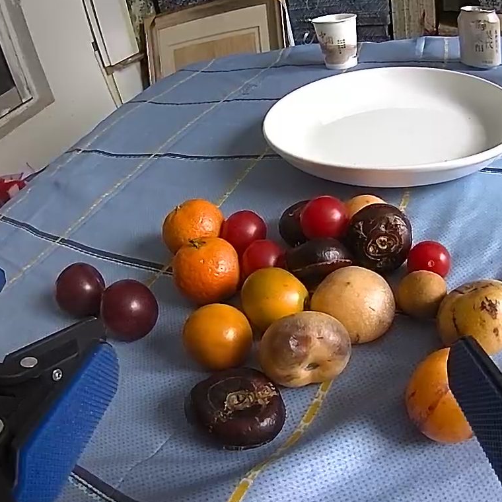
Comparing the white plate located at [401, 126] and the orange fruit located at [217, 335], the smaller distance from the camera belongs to the orange fruit.
